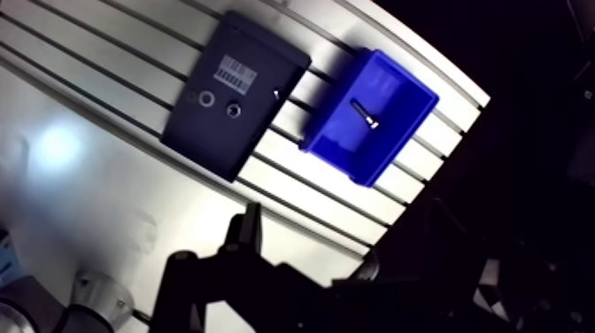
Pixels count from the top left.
the blue bin at (x=336, y=146) distance to camera: 484 millimeters.
the black tray at (x=218, y=146) depth (from camera): 492 millimeters.
lens-to-spot at (x=374, y=108) distance: 462 millimeters.
the blue bin at (x=336, y=146) ↔ the spot at (x=88, y=62) distance: 405 millimeters.
the spot at (x=379, y=134) observed depth: 470 millimeters.
the spot at (x=308, y=62) distance from viewpoint: 410 millimeters.
the spot at (x=88, y=62) camera range: 445 millimeters.
